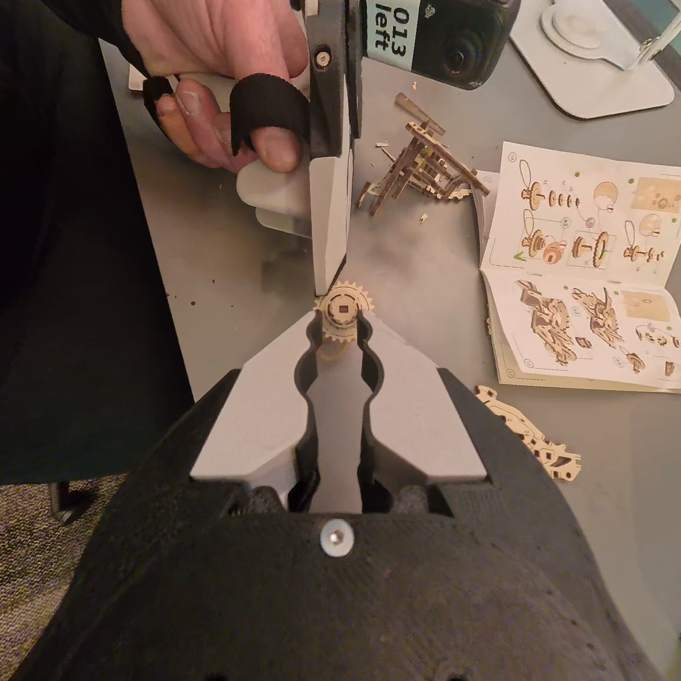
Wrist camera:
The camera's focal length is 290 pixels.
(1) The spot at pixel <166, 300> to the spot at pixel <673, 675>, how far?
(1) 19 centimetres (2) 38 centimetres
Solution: (2) 38 centimetres
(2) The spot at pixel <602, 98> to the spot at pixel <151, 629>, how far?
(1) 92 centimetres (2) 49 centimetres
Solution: (2) 49 centimetres
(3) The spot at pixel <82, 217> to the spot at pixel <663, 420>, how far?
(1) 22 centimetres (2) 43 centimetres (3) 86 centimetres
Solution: (2) 43 centimetres
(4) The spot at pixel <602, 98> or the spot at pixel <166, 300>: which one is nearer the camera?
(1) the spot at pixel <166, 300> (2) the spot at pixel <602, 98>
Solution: (1) the spot at pixel <166, 300>
